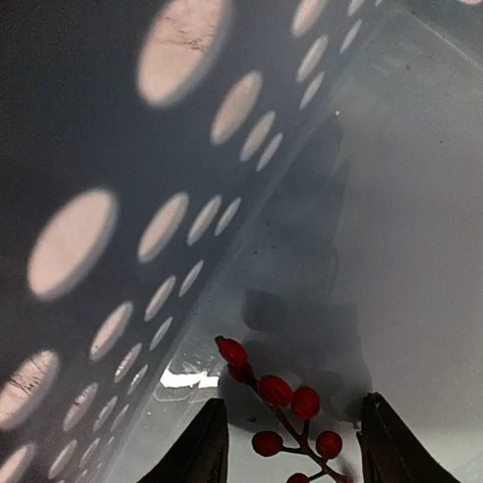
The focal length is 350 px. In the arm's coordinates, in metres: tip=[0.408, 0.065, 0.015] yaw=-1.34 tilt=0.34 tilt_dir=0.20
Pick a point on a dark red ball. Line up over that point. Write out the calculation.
Dark red ball: pixel (267, 443)
Where the gripper would land: (295, 414)
Error right in the picture ≈ -0.009 m
Error up in the picture ≈ -0.012 m
Picture right, in the arm's axes = (cos(yaw), sin(yaw)) = (cos(-1.34), sin(-1.34)) = (0.229, -0.973)
Picture up, in the arm's axes = (-sin(yaw), cos(yaw)) = (0.973, 0.229)
Move = error right × picture right + error up × picture up = -0.009 × (0.229, -0.973) + (-0.012) × (0.973, 0.229) = (-0.014, 0.006) m
Target = tip + move = (0.408, 0.065) + (-0.014, 0.006) = (0.394, 0.071) m
Distance to move = √((-0.014)² + 0.006²) = 0.015 m
Lined up before moving (within 0.02 m)? 0.015 < 0.02, so yes
